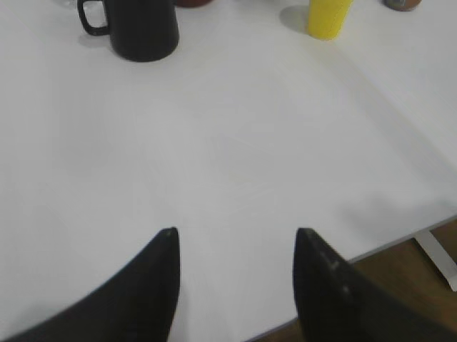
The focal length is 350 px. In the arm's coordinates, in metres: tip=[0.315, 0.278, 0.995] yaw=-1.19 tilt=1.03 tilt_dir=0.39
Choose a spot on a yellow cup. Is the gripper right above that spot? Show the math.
Yellow cup: pixel (328, 18)
Spot straight below the gripper: below the image
Offset right in the image ≈ 0.123 m
Offset up in the image ≈ 0.378 m
Image right, in the arm's axes = (cos(yaw), sin(yaw)) = (cos(-1.19), sin(-1.19)) = (0.372, -0.928)
Image up, in the arm's axes = (-sin(yaw), cos(yaw)) = (0.928, 0.372)
Move = offset right × image right + offset up × image up = 0.123 × (0.372, -0.928) + 0.378 × (0.928, 0.372) = (0.397, 0.026) m
New position = tip + move = (0.315, 0.278) + (0.397, 0.026) = (0.712, 0.304) m
Length of the move = √(0.397² + 0.026²) = 0.398 m
Lined up (within 0.02 m)? 0.398 ≥ 0.02, so no
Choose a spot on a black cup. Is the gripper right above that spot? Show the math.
Black cup: pixel (143, 29)
Spot straight below the gripper: below the image
Offset right in the image ≈ -0.108 m
Offset up in the image ≈ 0.332 m
Image right, in the arm's axes = (cos(yaw), sin(yaw)) = (cos(-1.19), sin(-1.19)) = (0.372, -0.928)
Image up, in the arm's axes = (-sin(yaw), cos(yaw)) = (0.928, 0.372)
Move = offset right × image right + offset up × image up = -0.108 × (0.372, -0.928) + 0.332 × (0.928, 0.372) = (0.268, 0.224) m
New position = tip + move = (0.315, 0.278) + (0.268, 0.224) = (0.583, 0.502) m
Length of the move = √(0.268² + 0.224²) = 0.349 m
Lined up (within 0.02 m)? 0.349 ≥ 0.02, so no
